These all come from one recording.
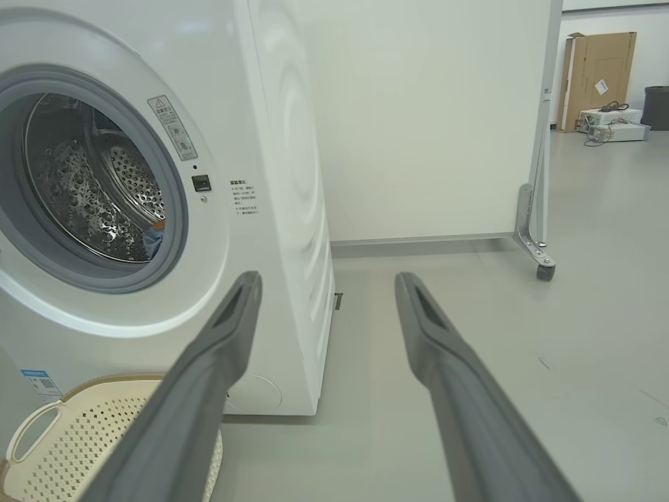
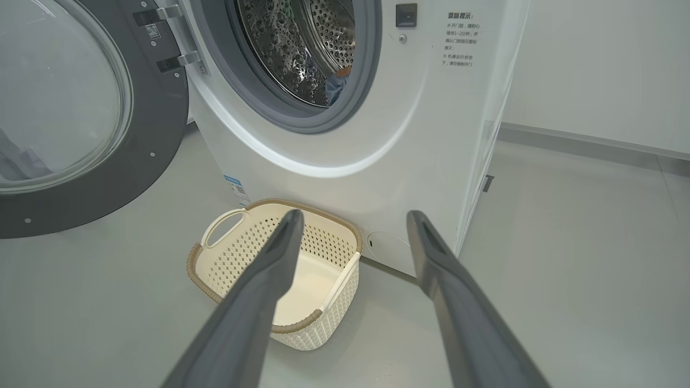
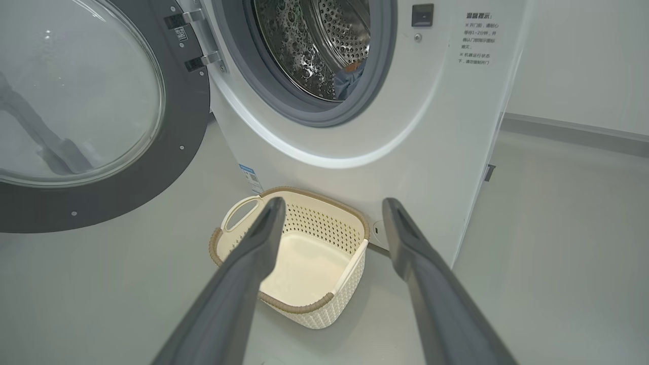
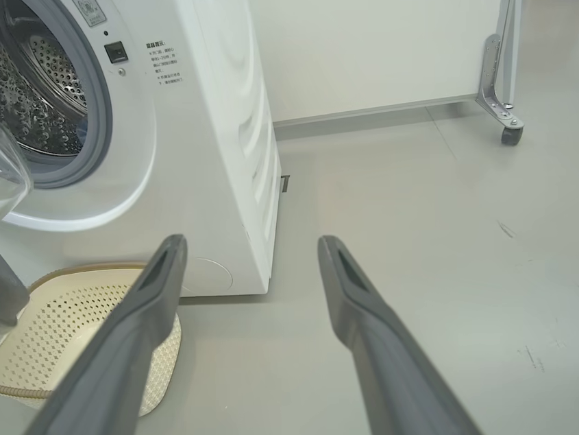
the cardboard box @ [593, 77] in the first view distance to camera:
2.53 m
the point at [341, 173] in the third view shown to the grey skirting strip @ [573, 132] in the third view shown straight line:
0.78 m
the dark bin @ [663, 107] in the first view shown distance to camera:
2.35 m
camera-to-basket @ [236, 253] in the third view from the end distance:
0.55 m
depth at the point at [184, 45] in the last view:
0.35 m
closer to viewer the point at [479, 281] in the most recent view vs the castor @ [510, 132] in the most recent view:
the point at [479, 281] in the most recent view
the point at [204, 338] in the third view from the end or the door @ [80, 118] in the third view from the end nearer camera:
the point at [204, 338] in the third view from the end
